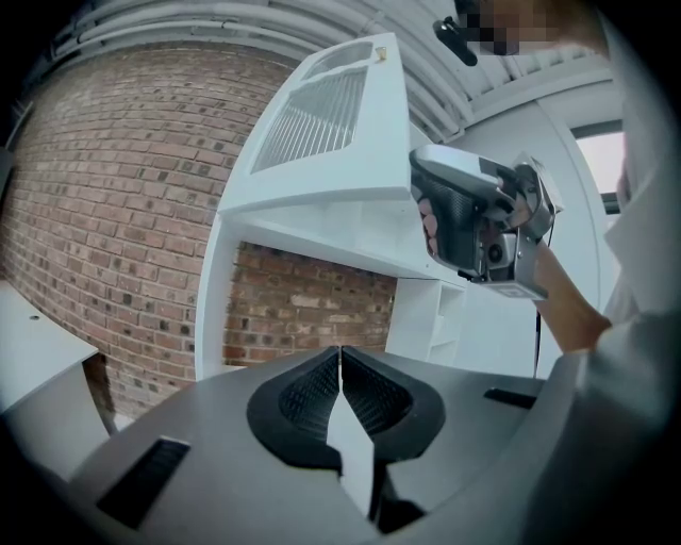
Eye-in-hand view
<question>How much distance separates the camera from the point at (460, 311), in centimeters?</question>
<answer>approximately 67.7 cm</answer>
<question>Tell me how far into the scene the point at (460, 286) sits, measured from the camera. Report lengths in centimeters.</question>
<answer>approximately 64.7 cm</answer>
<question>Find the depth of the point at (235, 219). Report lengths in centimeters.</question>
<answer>approximately 26.0 cm</answer>
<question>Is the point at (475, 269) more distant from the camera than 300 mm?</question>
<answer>no</answer>
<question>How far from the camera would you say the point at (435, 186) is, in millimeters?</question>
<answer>approximately 129 mm</answer>
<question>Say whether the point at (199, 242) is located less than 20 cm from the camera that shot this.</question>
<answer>no</answer>
